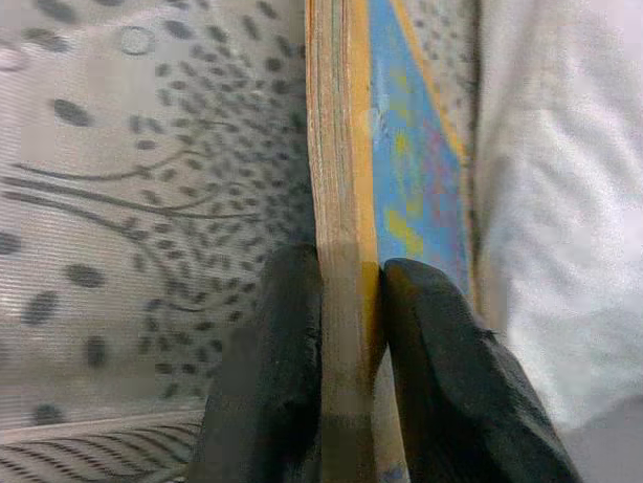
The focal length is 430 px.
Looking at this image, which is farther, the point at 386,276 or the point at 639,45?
the point at 639,45

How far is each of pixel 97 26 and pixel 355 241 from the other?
0.081 metres

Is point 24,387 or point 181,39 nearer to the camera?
point 24,387

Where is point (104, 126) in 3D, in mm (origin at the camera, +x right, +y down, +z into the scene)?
(-51, -27, 102)

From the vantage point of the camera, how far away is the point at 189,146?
0.385ft

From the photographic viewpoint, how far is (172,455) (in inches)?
4.18

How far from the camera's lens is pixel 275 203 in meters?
0.137

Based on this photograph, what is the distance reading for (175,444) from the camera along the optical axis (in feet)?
0.350

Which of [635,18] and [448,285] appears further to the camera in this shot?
[635,18]

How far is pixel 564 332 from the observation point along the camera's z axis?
238 millimetres

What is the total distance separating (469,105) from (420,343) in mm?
232

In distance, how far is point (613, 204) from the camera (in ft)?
0.724

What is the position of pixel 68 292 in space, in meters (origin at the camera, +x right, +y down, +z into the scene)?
(-0.054, 0.011, 0.093)

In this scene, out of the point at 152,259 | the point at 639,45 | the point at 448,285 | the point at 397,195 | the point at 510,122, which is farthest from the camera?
the point at 510,122

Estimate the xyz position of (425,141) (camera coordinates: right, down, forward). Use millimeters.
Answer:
(51, -48, 205)

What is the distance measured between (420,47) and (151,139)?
0.172 m

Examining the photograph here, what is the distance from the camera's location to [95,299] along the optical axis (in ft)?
0.316

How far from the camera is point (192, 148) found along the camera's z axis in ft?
0.387

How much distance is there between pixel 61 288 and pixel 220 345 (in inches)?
1.66

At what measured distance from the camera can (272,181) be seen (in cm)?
13.7

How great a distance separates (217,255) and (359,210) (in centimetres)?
4.6

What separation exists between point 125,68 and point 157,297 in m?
0.057

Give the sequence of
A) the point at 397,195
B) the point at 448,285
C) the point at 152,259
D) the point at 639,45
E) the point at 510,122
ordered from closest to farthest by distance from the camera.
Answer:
the point at 448,285
the point at 152,259
the point at 397,195
the point at 639,45
the point at 510,122
